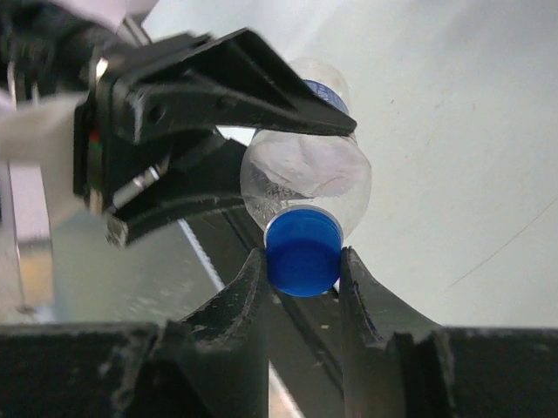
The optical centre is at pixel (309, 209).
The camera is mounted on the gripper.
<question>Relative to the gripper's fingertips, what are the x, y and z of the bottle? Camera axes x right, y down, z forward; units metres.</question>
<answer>(-0.001, -0.033, 0.026)</answer>
